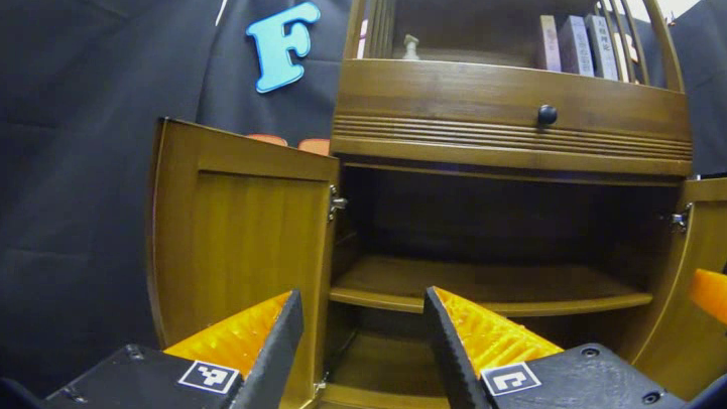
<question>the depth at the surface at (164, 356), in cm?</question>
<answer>7.5 centimetres</answer>
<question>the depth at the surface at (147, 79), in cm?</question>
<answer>65.9 centimetres</answer>
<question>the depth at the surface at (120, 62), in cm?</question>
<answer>57.8 centimetres</answer>
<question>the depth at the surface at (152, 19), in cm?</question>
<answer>60.9 centimetres</answer>
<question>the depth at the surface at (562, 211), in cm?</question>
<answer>64.0 centimetres</answer>
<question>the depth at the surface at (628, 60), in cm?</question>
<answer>42.4 centimetres</answer>
